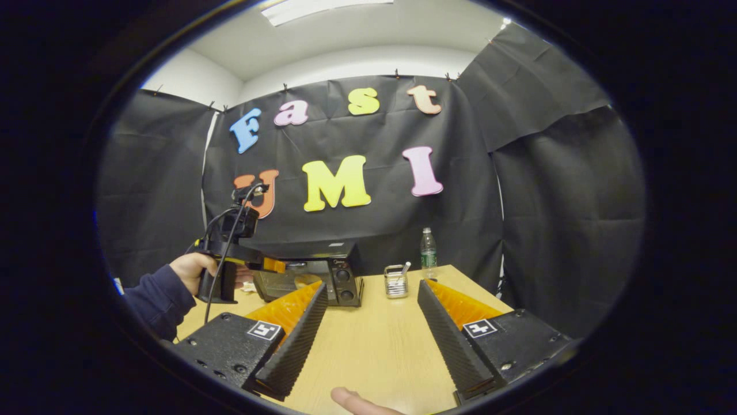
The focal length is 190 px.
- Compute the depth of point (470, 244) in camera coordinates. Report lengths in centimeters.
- From where the picture was taken, point (470, 244) is about 87.2 cm away.
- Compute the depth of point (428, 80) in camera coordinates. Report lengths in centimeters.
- From where the picture was taken, point (428, 80) is about 94.3 cm away.
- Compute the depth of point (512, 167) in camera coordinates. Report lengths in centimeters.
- From where the picture was taken, point (512, 167) is about 70.4 cm away.
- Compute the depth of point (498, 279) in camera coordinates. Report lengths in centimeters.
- From where the picture was taken, point (498, 279) is about 86.0 cm away.
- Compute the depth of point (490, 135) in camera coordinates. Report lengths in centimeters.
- From where the picture was taken, point (490, 135) is about 80.1 cm away.
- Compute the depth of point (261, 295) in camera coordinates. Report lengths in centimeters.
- From where the picture was taken, point (261, 295) is about 50.1 cm away.
